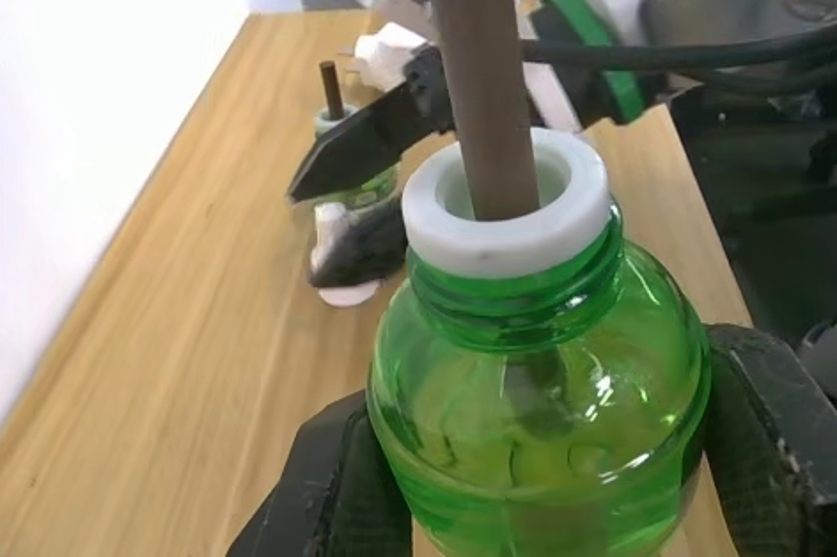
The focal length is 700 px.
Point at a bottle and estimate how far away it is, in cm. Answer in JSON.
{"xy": [536, 398], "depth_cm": 7.6}
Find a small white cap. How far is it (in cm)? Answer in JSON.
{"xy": [470, 247], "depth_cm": 6.7}
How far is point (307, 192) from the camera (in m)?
0.294
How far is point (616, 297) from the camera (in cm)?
7.7
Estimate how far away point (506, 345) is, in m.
0.074
